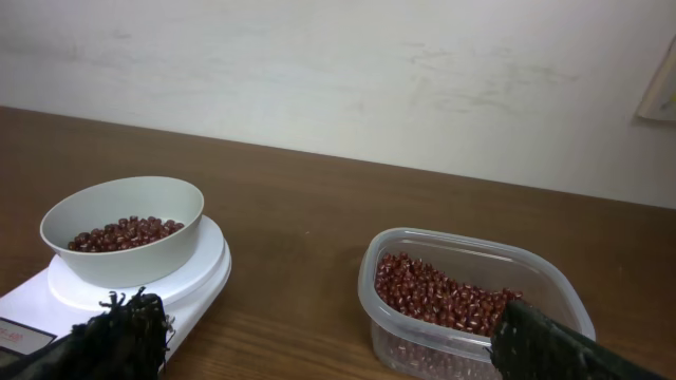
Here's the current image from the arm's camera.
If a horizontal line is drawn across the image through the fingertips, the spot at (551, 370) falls below it.
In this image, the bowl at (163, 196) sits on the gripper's left.
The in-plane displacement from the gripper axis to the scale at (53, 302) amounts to 23 cm to the left and 12 cm down.
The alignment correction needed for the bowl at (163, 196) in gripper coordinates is 17 cm to the left and 8 cm down.
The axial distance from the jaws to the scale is 14 cm.
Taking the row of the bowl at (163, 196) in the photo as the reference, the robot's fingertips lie below it.
